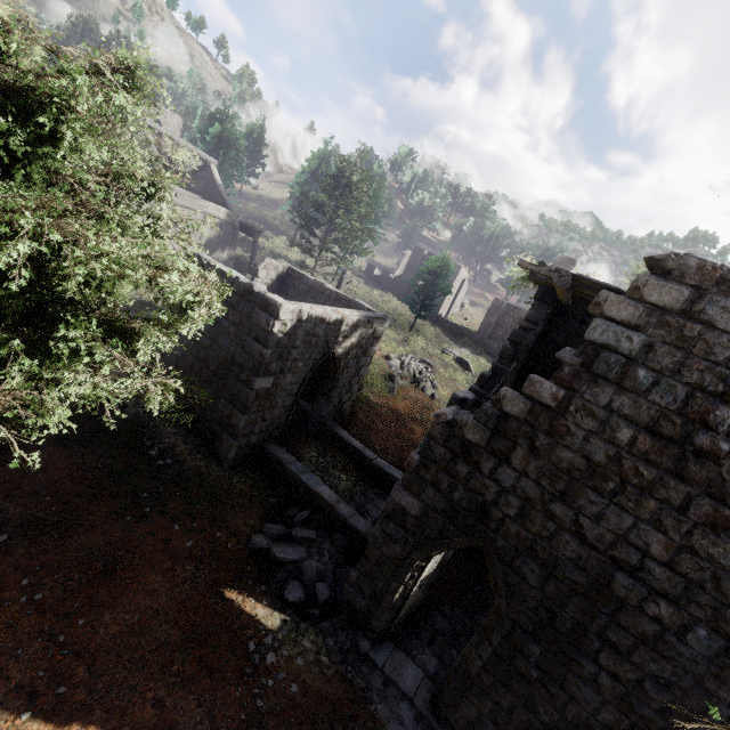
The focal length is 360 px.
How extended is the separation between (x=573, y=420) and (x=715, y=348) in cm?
205

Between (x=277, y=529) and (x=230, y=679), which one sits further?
(x=277, y=529)

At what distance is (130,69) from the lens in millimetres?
5316

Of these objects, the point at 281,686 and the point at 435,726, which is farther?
the point at 435,726

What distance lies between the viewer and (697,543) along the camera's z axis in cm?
524

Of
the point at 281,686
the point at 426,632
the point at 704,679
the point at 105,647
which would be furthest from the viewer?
the point at 426,632

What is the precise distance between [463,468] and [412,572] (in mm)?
2663

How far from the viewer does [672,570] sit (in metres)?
5.41

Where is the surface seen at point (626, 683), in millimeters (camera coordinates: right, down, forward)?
(4146, 5050, 5781)

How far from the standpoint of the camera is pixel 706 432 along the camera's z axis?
5129 millimetres

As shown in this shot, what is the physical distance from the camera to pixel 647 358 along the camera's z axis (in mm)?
5430

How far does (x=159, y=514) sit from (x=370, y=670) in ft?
19.3

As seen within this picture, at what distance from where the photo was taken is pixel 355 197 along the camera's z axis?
1038 inches

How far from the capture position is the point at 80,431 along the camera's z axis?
9.32 metres

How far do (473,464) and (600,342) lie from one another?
118 inches

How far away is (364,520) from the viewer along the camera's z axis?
10000 millimetres

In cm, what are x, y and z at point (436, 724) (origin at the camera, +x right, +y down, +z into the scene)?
(146, 736, 746)

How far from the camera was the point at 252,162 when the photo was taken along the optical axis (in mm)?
58812

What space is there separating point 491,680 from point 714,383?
6494 millimetres

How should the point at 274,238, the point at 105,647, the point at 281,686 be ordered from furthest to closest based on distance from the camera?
the point at 274,238 → the point at 281,686 → the point at 105,647

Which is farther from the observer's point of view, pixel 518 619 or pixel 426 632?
pixel 426 632

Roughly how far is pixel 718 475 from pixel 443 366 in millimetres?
24033

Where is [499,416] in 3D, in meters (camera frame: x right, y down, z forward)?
(2.39, 0.92, 6.50)
